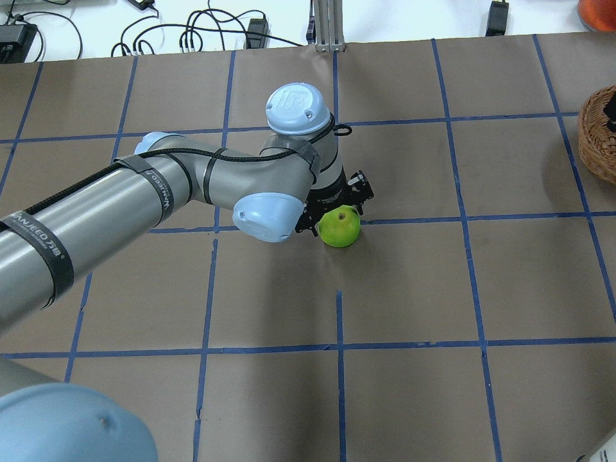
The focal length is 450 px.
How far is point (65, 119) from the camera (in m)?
1.04
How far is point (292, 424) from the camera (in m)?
0.74
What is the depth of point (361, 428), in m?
0.72
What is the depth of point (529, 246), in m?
0.84
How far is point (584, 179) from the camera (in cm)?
89.9
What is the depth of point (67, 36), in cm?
126.1
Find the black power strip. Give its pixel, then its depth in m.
(256, 25), 1.196 m
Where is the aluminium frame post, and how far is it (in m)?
(328, 20), 0.986 m
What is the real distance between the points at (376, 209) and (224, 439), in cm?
49.5
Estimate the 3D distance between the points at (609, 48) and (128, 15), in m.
1.26
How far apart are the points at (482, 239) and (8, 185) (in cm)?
99.6
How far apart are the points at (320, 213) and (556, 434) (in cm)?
51.7
